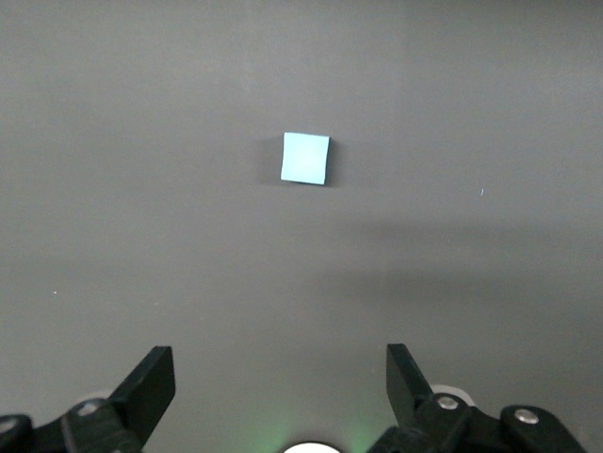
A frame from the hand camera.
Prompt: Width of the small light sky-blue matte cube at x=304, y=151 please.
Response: 2.2 inches

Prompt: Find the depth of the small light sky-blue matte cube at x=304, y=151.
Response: 19.1 inches

